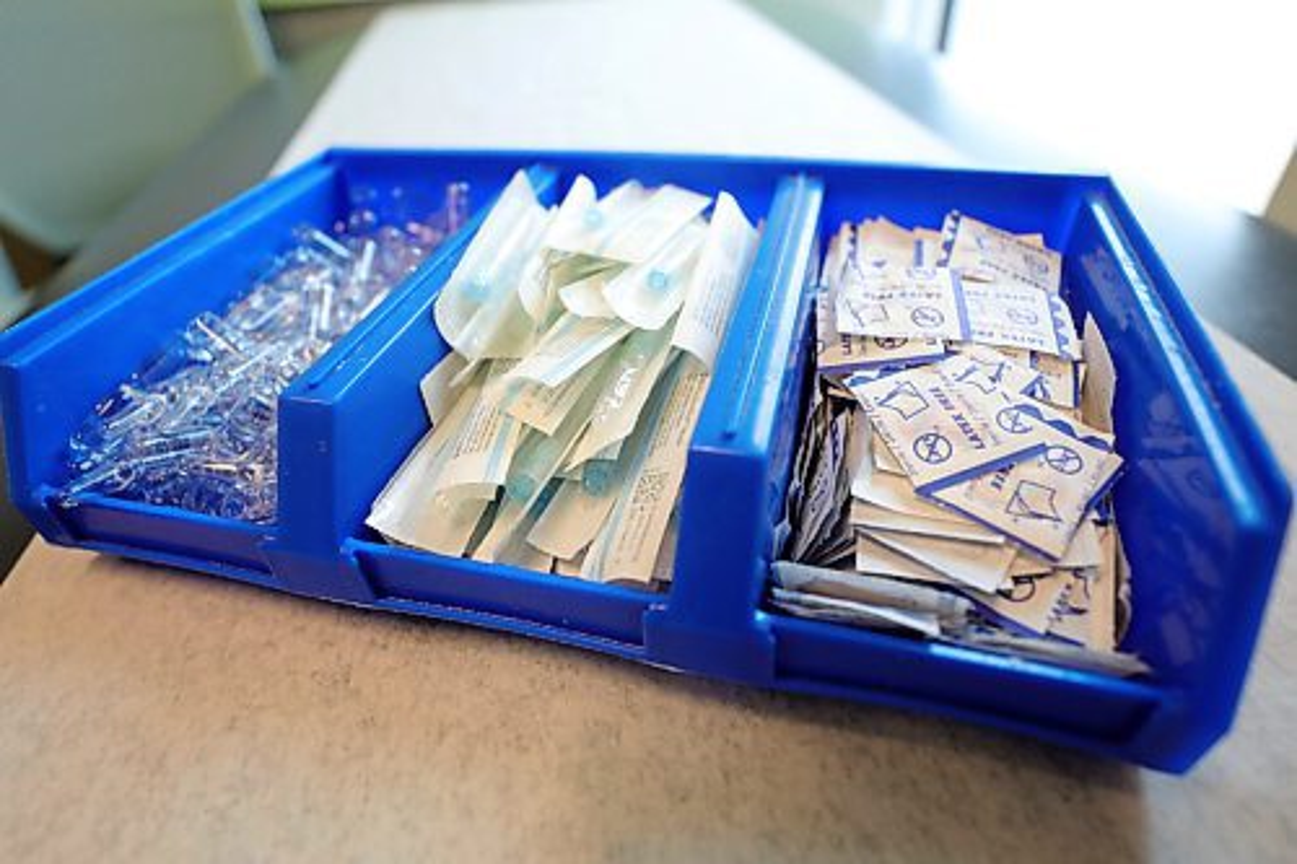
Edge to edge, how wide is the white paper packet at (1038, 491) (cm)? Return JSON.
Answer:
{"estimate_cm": 4.9}
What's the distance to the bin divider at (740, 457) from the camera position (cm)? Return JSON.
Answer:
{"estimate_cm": 23.2}
